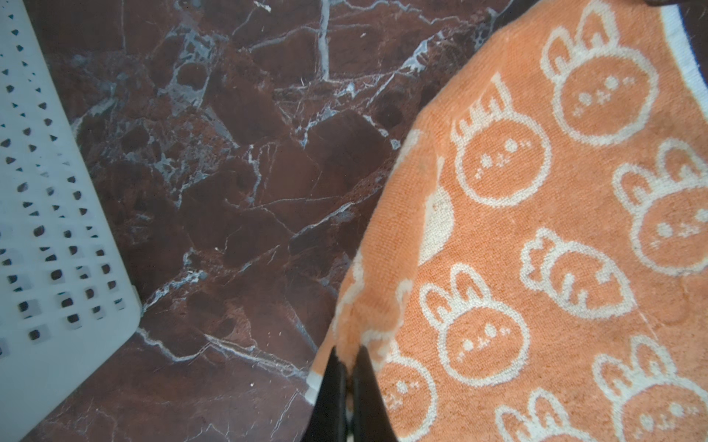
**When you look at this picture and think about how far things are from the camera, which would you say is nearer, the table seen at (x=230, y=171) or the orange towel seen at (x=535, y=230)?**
the orange towel

